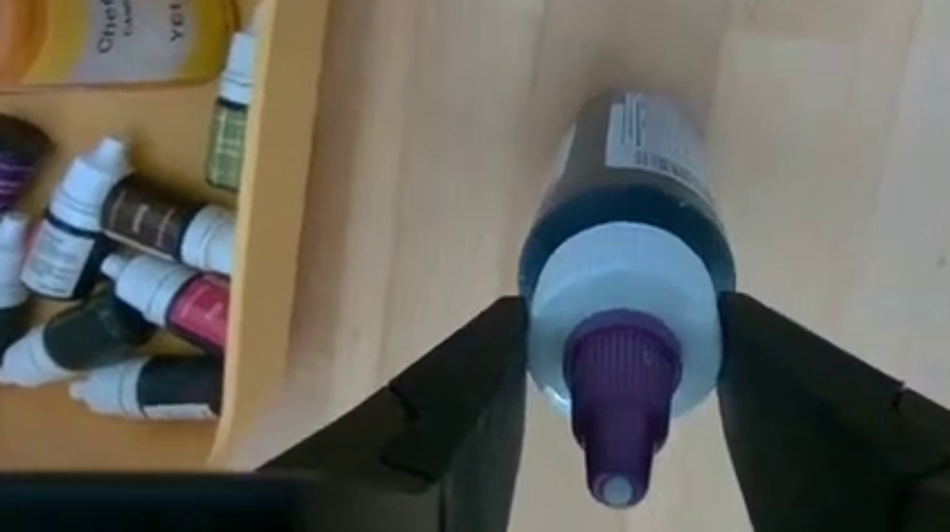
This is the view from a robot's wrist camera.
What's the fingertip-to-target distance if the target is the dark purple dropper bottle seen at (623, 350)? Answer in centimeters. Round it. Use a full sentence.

The gap between the jaw tips and the dark purple dropper bottle seen at (623, 350) is about 2 centimeters.

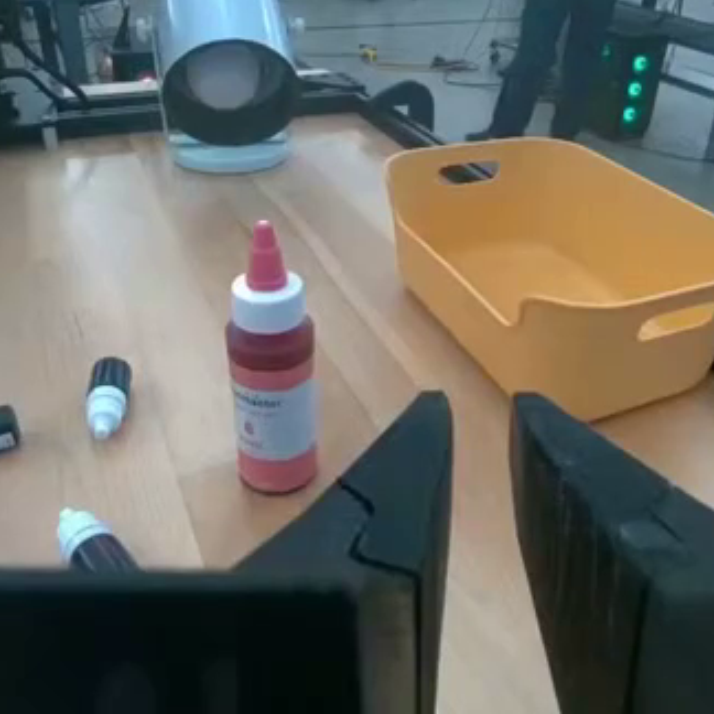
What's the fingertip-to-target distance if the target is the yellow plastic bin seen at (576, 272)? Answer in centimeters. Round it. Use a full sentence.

The gap between the jaw tips and the yellow plastic bin seen at (576, 272) is about 39 centimeters.

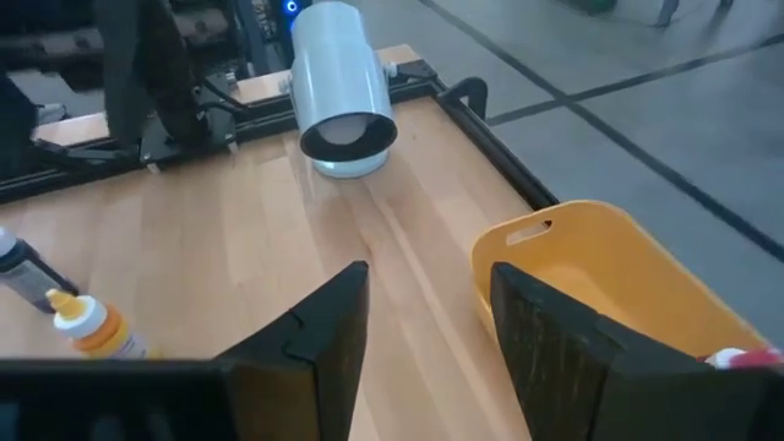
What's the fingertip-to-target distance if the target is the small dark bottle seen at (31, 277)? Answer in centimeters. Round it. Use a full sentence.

The gap between the jaw tips and the small dark bottle seen at (31, 277) is about 42 centimeters.

